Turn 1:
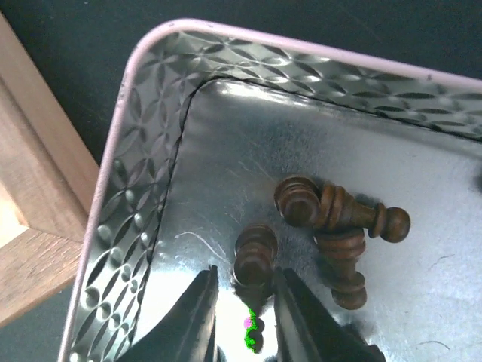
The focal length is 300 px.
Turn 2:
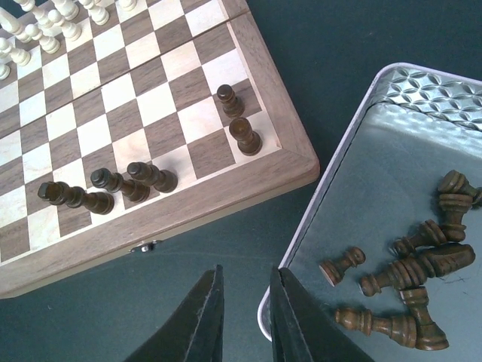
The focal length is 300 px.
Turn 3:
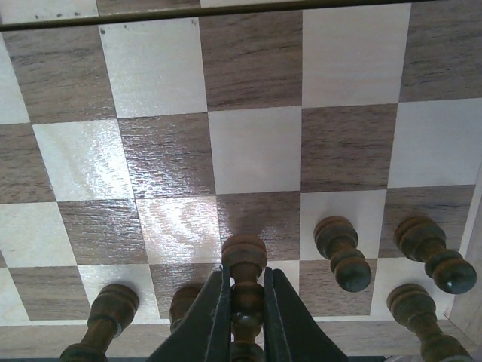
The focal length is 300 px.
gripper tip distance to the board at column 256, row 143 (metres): 0.046
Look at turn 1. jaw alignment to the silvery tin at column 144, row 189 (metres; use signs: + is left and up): 0.031, 0.030
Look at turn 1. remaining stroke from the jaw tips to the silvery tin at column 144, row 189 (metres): 0.008
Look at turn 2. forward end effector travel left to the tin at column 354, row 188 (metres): 0.109
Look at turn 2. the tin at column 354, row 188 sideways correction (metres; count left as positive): -0.075
